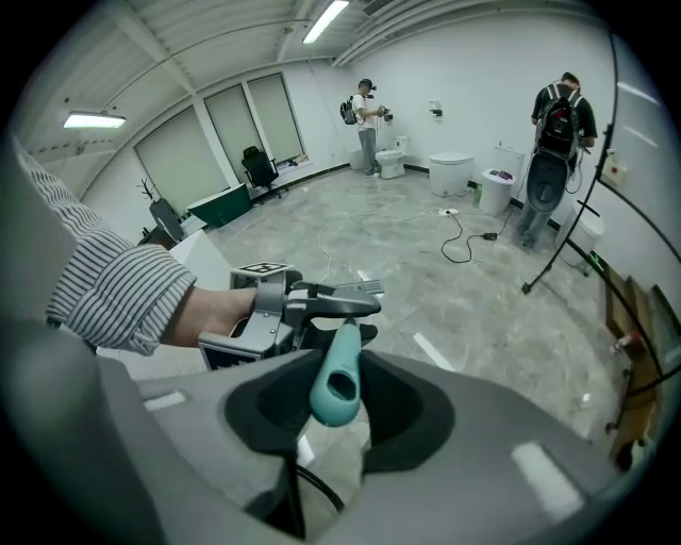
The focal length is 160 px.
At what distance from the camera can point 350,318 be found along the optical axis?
18.9 centimetres

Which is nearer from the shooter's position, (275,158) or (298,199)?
(298,199)

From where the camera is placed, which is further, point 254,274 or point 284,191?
point 284,191

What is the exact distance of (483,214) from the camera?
139.5cm

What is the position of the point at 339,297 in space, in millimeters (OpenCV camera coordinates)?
(-2, 30, 187)

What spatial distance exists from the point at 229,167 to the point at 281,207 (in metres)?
1.78

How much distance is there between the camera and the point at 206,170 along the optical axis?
253.5 centimetres

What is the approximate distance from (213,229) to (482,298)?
14.268ft

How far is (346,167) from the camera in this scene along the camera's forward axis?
146.57 inches

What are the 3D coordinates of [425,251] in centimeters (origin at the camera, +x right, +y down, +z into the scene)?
(66.5, -16.0, 119.5)

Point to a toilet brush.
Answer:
[338, 378]

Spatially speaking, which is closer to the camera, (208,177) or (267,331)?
(267,331)

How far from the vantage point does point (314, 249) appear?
150.2cm

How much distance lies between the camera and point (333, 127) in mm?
3138

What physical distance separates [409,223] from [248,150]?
3565mm

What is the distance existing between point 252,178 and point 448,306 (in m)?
3.81

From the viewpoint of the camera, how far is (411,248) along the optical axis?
124.8 centimetres

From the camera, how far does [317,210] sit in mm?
2130
